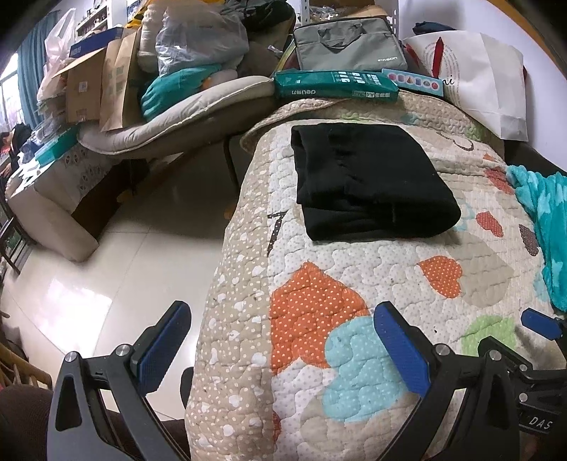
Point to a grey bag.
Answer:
(351, 50)

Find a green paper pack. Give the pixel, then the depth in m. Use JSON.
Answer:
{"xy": [333, 83], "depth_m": 0.426}

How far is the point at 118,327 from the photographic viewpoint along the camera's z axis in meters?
0.496

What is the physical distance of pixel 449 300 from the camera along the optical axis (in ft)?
0.521

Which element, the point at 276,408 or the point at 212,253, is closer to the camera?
the point at 276,408

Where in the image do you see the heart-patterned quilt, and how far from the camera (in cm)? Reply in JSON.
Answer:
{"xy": [354, 284], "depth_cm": 18.2}

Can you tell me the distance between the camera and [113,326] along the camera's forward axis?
1.627ft

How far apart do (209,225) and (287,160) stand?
1.637 feet

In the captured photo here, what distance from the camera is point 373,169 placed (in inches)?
8.45

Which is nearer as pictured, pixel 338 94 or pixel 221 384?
pixel 221 384

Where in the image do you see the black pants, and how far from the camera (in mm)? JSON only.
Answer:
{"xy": [369, 184], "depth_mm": 193}

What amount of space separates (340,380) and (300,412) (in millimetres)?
38

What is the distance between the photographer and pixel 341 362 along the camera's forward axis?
0.456 ft

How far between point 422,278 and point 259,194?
0.230 m

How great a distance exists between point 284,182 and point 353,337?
8.53 inches

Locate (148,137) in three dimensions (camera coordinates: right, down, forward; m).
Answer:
(-0.347, -0.262, 0.440)

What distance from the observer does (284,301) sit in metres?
0.183

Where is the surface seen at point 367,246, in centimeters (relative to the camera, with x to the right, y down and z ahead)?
(8.4, 0.8, 20.4)

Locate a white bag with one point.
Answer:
[486,82]

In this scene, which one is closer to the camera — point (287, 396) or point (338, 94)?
point (287, 396)

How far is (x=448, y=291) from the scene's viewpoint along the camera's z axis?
0.544ft

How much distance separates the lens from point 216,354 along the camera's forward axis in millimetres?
178
